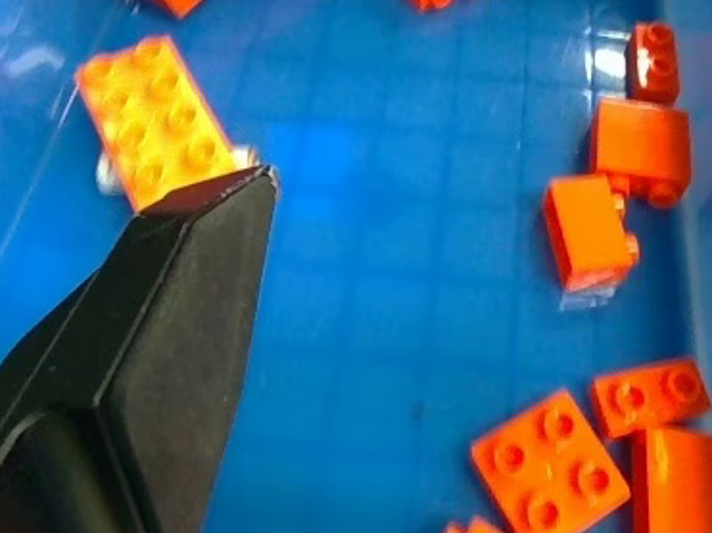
- To grasp the block at x=547, y=468, what opening width is needed?
- Looks like 2.9 centimeters.
- Estimate, in the real 3D scene, the distance from the block at x=547, y=468 to the shallow bright-blue plastic bin at x=415, y=133.
- Around 11.1 centimeters.
- From this vantage point, how far off is the block at x=547, y=468?
- 18.1 centimeters.
